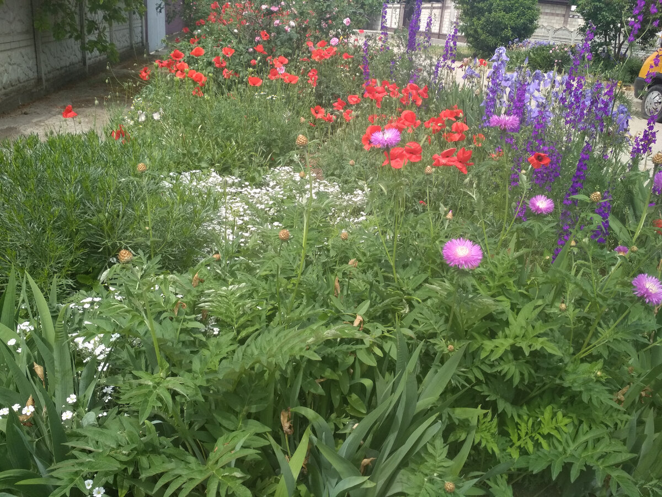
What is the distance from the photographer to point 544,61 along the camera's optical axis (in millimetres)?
15141

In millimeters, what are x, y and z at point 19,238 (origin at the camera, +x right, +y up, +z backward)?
(-1436, 47, -2305)

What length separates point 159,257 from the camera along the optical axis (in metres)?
1.77

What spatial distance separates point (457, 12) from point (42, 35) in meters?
29.0

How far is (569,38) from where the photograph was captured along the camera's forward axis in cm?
2592

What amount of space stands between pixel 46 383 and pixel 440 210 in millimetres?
1516

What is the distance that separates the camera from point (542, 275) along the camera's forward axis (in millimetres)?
1830

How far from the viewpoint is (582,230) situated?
2275 mm

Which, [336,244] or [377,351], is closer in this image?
[377,351]

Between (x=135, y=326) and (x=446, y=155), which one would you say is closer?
(x=135, y=326)

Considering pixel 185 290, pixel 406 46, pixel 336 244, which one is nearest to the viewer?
pixel 185 290

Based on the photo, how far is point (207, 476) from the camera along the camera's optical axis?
1.21 metres

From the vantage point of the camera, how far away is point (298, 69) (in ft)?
21.4

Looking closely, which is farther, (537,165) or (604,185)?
(604,185)

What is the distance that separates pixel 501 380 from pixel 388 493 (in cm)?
53

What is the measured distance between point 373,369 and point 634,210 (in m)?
2.45

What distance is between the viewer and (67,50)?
332 inches

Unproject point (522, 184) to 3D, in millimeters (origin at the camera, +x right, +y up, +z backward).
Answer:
(820, 273, -2148)

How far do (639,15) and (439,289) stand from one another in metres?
2.92

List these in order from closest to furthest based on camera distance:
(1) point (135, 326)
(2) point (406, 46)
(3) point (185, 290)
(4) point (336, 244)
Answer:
(1) point (135, 326), (3) point (185, 290), (4) point (336, 244), (2) point (406, 46)

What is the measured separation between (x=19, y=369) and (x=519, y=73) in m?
4.10

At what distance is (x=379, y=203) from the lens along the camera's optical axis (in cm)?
287

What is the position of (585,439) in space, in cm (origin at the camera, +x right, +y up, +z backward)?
(74, -56, -147)
